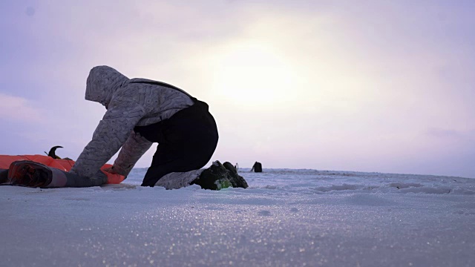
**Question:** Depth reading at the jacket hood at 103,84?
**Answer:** ~355 cm

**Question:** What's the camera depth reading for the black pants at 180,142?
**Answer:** ~350 cm

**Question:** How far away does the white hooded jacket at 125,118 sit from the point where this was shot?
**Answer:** ~329 cm

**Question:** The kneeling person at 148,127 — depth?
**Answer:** ~349 cm

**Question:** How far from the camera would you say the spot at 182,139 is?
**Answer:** ~349 cm

